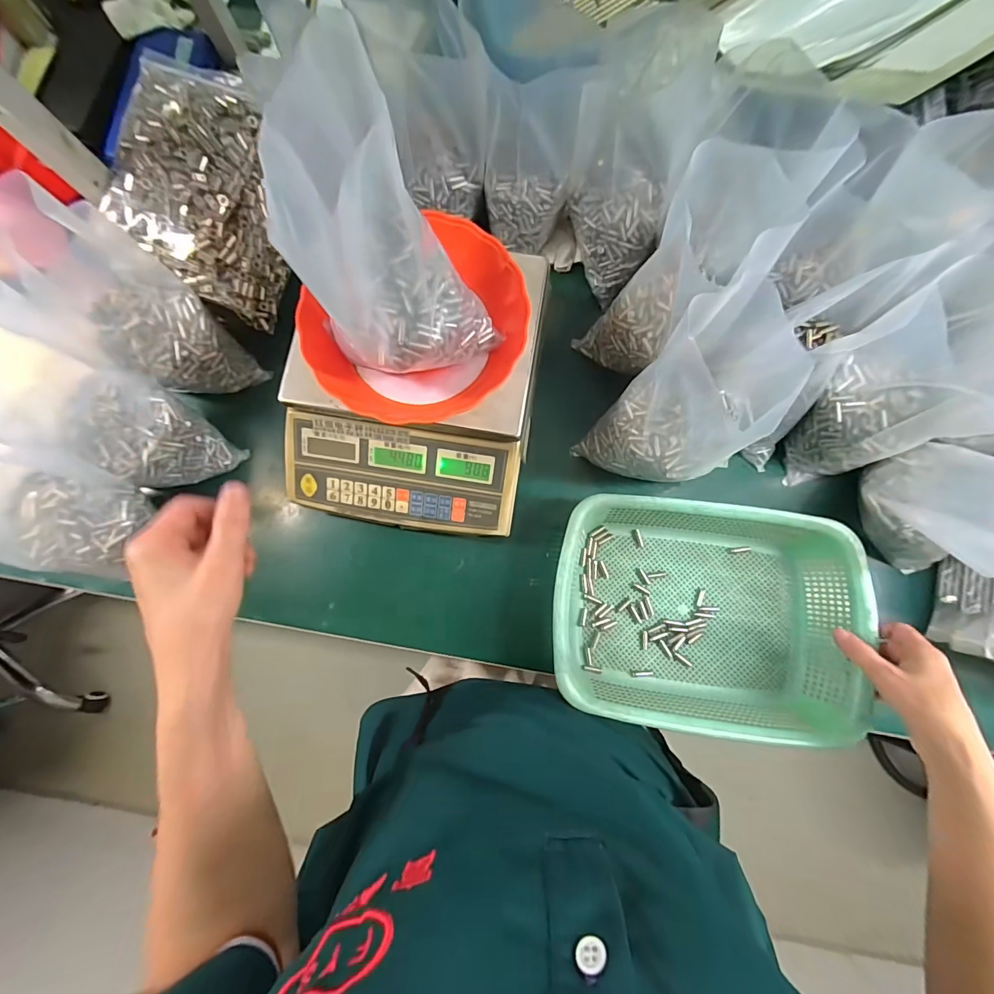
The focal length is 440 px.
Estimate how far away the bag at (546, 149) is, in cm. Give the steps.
Edge pixels: (542, 74), (532, 255)
True size ~ 19.6 cm
Size in the image = sqrt((542 - 532)**2 + (255 - 74)**2) = 181 px
Depth = focal length * true size / size in the image = 440 * 19.6 / 181 = 47.6 cm
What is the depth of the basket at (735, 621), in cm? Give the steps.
Edge pixels: (553, 621), (879, 621)
True size ~ 34.5 cm
Size in the image = 879 - 553 = 326 px
Depth = focal length * true size / size in the image = 440 * 34.5 / 326 = 46.6 cm
